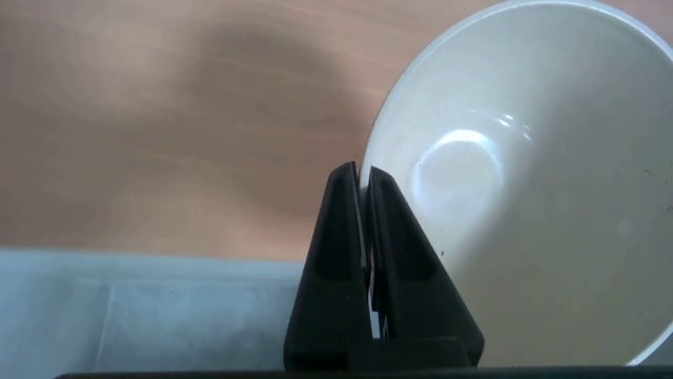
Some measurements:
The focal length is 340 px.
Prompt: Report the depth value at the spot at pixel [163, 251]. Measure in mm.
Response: approx. 197 mm

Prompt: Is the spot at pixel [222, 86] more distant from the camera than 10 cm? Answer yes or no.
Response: yes

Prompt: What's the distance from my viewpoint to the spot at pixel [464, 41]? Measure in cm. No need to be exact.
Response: approx. 12 cm

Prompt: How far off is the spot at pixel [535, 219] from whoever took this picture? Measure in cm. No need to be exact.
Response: approx. 17 cm

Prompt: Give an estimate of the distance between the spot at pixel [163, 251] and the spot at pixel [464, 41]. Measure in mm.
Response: approx. 186 mm

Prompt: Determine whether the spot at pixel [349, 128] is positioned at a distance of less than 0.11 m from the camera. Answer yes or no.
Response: no

